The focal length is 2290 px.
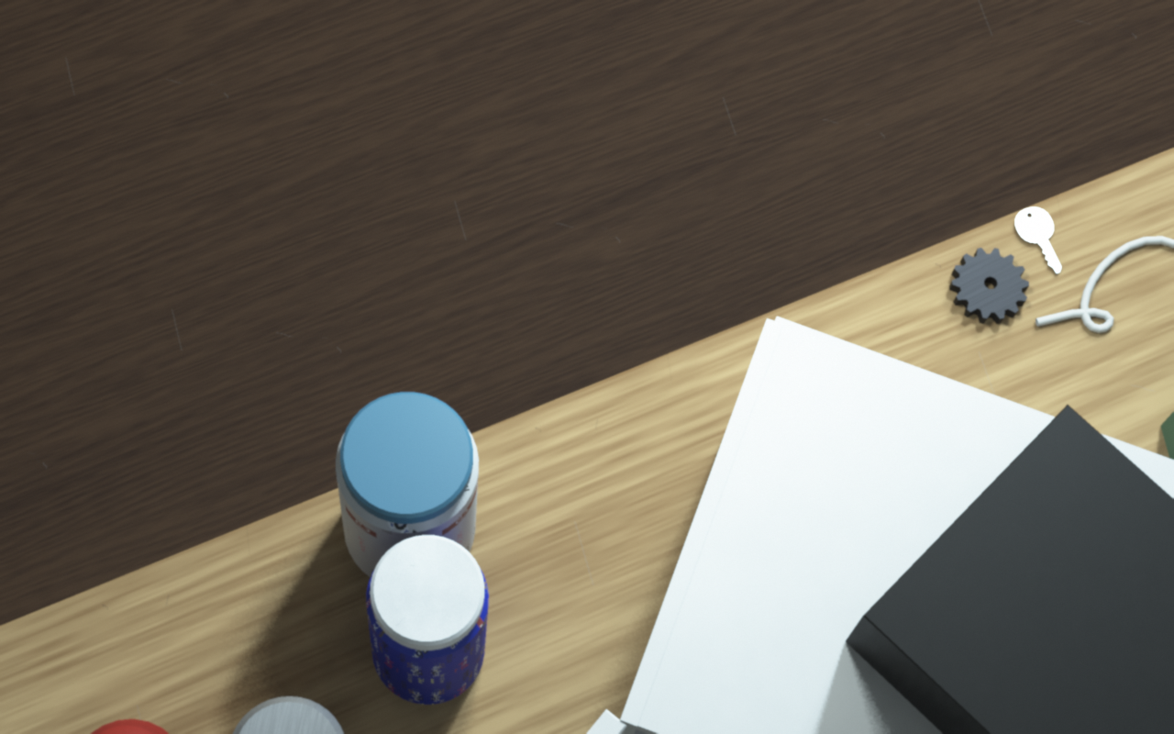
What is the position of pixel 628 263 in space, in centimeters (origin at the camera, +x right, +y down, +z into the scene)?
(4.4, -10.8, 239.6)

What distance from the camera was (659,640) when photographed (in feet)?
4.024

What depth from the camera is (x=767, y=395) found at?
128.0 cm

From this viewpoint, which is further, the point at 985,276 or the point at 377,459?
the point at 985,276

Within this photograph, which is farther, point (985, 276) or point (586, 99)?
point (586, 99)

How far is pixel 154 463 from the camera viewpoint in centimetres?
228.8

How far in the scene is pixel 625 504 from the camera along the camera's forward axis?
57.13 inches

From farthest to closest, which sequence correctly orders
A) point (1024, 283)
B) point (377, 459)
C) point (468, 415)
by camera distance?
point (468, 415)
point (1024, 283)
point (377, 459)

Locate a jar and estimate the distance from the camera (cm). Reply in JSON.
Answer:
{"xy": [405, 476], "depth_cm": 129.2}

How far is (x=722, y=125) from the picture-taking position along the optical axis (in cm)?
246.0

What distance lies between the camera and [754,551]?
124.8cm

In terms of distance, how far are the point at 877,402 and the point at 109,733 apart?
481 millimetres

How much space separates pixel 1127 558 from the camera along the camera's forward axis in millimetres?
1200

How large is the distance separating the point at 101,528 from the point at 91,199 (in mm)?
357

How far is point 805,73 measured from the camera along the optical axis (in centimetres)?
248.8

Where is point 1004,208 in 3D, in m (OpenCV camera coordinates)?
(0.446, -0.169, 2.445)

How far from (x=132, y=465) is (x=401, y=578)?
1.071 metres

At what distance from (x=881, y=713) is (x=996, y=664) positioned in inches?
3.02
